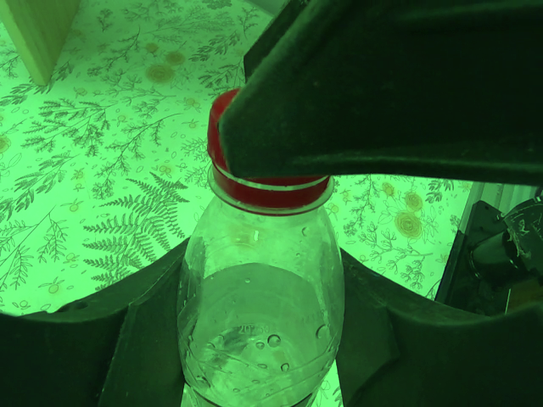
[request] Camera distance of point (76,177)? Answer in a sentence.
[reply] The camera is separated from point (76,177) by 37.6 cm.
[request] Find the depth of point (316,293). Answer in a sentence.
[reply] The camera is separated from point (316,293) by 8.9 cm.
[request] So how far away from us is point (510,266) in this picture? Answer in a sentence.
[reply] The distance from the camera to point (510,266) is 37.6 cm.
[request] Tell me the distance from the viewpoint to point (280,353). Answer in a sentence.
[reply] The photo places point (280,353) at a depth of 9.0 cm.
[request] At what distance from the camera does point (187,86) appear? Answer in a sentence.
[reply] The estimated depth of point (187,86) from the camera is 47.4 cm.
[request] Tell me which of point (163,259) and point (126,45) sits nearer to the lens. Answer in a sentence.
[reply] Measured from the camera, the closer of point (163,259) and point (126,45) is point (163,259).
